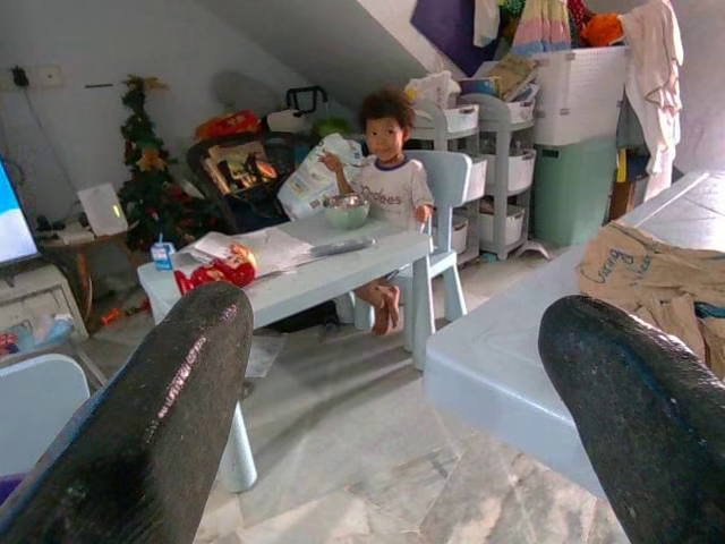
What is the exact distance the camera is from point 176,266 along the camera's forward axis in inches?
47.50

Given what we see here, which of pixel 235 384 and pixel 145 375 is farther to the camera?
pixel 235 384

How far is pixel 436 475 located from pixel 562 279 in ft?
2.792

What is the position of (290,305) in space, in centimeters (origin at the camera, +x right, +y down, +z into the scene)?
(-16.2, 8.0, 103.1)

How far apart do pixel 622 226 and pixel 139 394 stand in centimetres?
40.6

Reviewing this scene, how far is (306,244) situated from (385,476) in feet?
2.131

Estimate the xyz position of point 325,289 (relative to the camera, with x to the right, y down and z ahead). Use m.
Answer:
(-0.088, 0.047, 1.085)

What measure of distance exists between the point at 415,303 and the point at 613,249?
1.031 metres

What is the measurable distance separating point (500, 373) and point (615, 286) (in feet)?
0.380

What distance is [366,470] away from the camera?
112.3 cm

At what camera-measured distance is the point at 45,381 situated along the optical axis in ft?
1.832

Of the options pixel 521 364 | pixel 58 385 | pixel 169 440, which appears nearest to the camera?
pixel 169 440

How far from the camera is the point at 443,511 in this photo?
3.310 feet

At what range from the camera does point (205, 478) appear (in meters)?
0.077

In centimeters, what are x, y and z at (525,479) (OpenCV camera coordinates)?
(37.7, 48.9, 106.0)

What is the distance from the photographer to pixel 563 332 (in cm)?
9.1

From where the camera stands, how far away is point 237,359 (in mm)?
93

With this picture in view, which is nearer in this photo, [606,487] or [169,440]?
[169,440]

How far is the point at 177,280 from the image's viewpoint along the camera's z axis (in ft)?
3.326

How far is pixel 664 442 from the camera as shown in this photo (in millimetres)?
66

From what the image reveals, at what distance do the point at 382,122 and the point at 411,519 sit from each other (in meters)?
1.051

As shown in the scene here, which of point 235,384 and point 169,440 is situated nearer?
point 169,440

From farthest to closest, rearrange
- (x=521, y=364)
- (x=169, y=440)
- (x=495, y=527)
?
1. (x=495, y=527)
2. (x=521, y=364)
3. (x=169, y=440)
